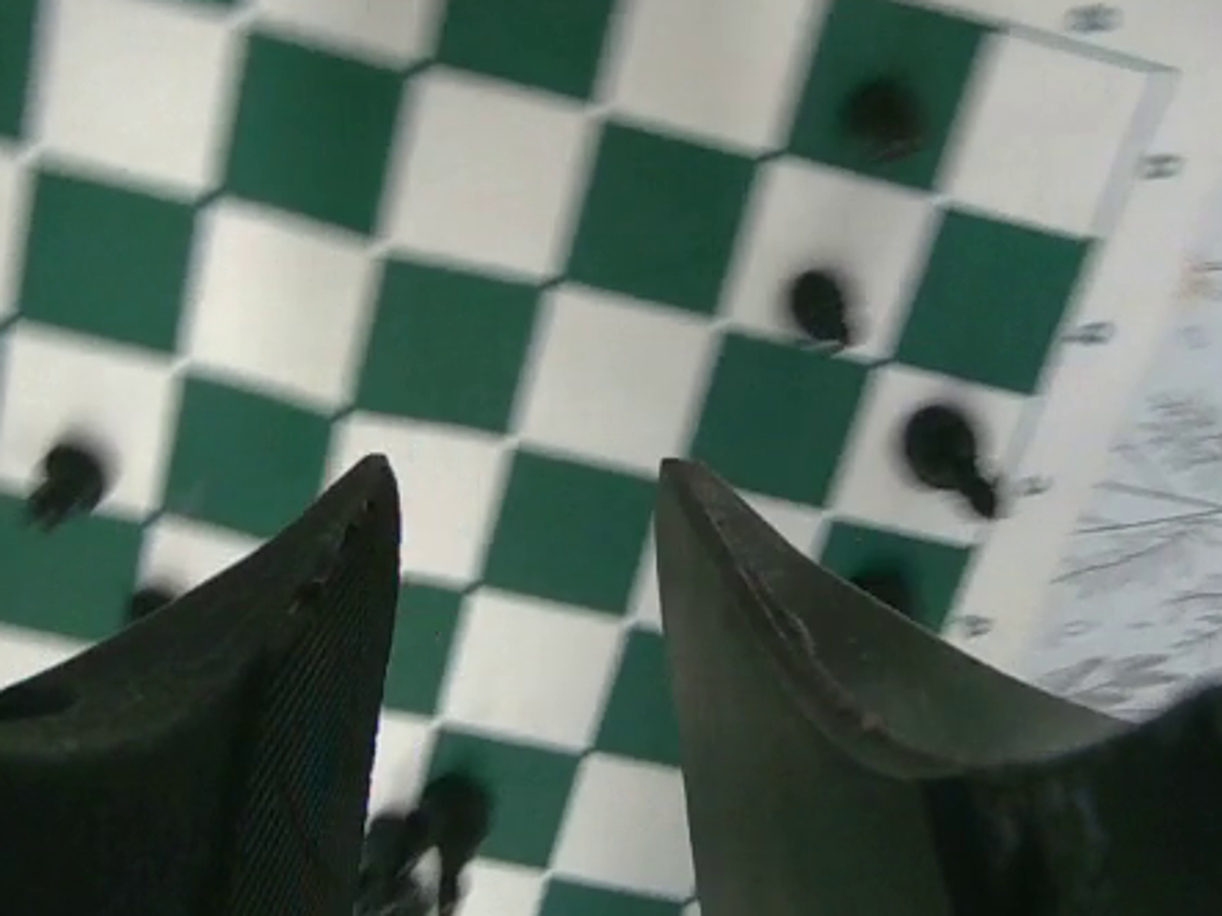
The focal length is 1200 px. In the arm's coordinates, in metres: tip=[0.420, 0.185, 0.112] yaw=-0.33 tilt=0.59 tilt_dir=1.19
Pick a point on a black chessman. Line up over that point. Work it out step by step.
Black chessman: pixel (820, 293)
Where the gripper would land: (519, 283)
Gap right in the picture ≈ 0.063 m
Gap up in the picture ≈ -0.003 m
Picture right, in the arm's axes = (cos(yaw), sin(yaw)) = (cos(-0.33), sin(-0.33)) = (0.946, -0.324)
Picture up, in the arm's axes = (-sin(yaw), cos(yaw)) = (0.324, 0.946)
Move = gap right * picture right + gap up * picture up = 0.063 * (0.946, -0.324) + (-0.003) * (0.324, 0.946) = (0.059, -0.023) m
Target = tip + move = (0.420, 0.185) + (0.059, -0.023) = (0.479, 0.162) m
Length of the move = sqrt(0.059^2 + (-0.023)^2) = 0.063 m
Lined up before moving (within 0.02 m)? 0.063 >= 0.02, so no
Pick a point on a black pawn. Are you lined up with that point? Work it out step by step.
Black pawn: pixel (73, 475)
Where the gripper would land: (519, 283)
Gap right in the picture ≈ -0.095 m
Gap up in the picture ≈ -0.039 m
Picture right, in the arm's axes = (cos(yaw), sin(yaw)) = (cos(-0.33), sin(-0.33)) = (0.946, -0.324)
Picture up, in the arm's axes = (-sin(yaw), cos(yaw)) = (0.324, 0.946)
Move = gap right * picture right + gap up * picture up = -0.095 * (0.946, -0.324) + (-0.039) * (0.324, 0.946) = (-0.103, -0.006) m
Target = tip + move = (0.420, 0.185) + (-0.103, -0.006) = (0.317, 0.179) m
Length of the move = sqrt((-0.103)^2 + (-0.006)^2) = 0.103 m
Lined up (within 0.02 m)? 0.103 >= 0.02, so no
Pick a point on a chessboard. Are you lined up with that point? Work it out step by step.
Chessboard: pixel (227, 100)
Where the gripper would land: (519, 283)
Gap right in the picture ≈ -0.058 m
Gap up in the picture ≈ 0.038 m
Picture right, in the arm's axes = (cos(yaw), sin(yaw)) = (cos(-0.33), sin(-0.33)) = (0.946, -0.324)
Picture up, in the arm's axes = (-sin(yaw), cos(yaw)) = (0.324, 0.946)
Move = gap right * picture right + gap up * picture up = -0.058 * (0.946, -0.324) + 0.038 * (0.324, 0.946) = (-0.043, 0.055) m
Target = tip + move = (0.420, 0.185) + (-0.043, 0.055) = (0.377, 0.240) m
Length of the move = sqrt((-0.043)^2 + 0.055^2) = 0.070 m
Lined up (within 0.02 m)? 0.070 >= 0.02, so no
